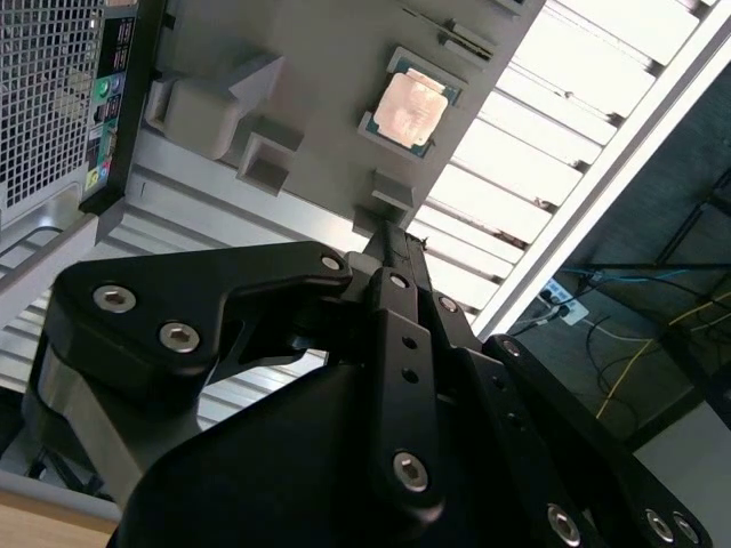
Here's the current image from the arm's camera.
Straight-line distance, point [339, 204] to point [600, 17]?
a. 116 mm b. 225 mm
b
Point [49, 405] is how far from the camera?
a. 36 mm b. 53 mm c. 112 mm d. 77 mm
d
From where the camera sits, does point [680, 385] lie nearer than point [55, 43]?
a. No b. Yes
a
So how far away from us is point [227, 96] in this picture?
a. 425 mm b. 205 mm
b
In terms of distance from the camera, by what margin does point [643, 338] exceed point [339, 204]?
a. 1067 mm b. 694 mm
a
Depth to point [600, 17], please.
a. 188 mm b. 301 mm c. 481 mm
b
